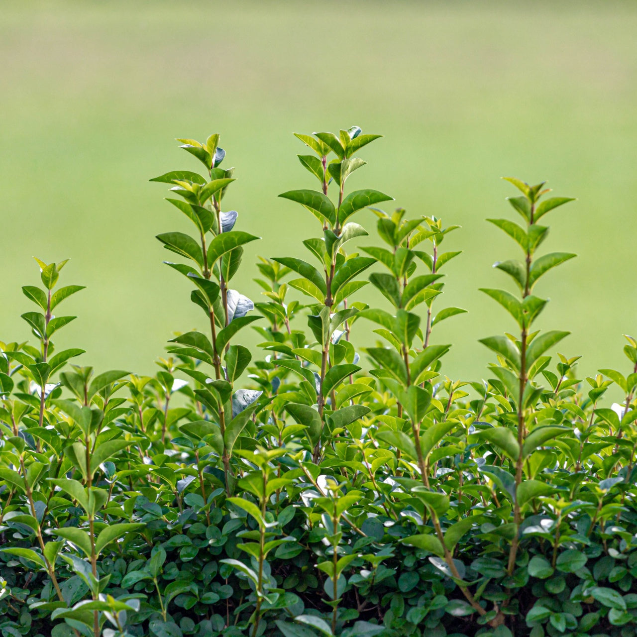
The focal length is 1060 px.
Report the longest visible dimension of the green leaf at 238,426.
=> 0.046m
